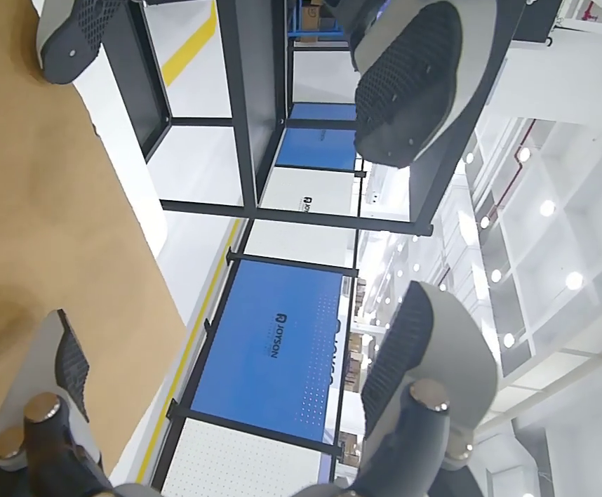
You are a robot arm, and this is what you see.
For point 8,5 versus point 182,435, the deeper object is point 182,435.
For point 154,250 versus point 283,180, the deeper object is point 283,180.
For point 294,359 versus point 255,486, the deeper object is point 294,359.
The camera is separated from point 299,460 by 2.05 m.
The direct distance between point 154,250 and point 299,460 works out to 2.06 m.
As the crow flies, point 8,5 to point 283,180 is 3.56 m.
